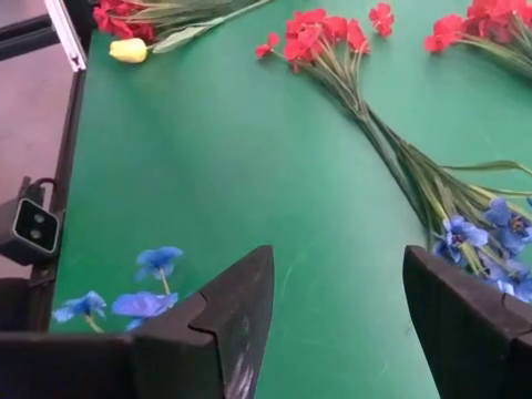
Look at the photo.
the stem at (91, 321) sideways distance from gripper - Left 17.4 centimetres
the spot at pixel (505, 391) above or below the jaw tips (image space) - Below
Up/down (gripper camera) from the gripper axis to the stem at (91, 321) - Down
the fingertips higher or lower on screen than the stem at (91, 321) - Higher
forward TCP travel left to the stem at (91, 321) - 12.3 centimetres
